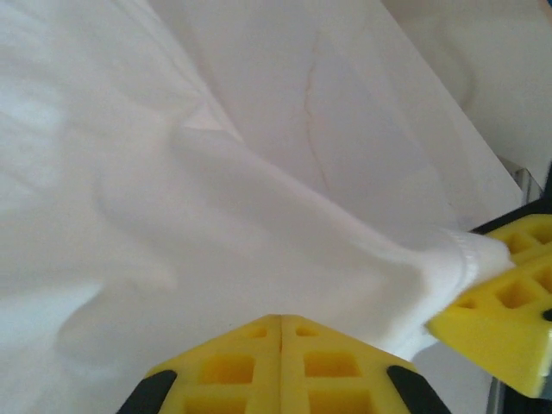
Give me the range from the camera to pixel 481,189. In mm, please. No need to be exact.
415
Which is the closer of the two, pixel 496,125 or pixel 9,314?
pixel 9,314
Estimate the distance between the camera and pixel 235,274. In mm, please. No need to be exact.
198
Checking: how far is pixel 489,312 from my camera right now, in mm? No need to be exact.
112
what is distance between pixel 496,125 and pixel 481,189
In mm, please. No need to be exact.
161
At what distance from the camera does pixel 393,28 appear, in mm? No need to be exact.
438
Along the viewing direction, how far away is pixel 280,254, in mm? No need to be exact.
218
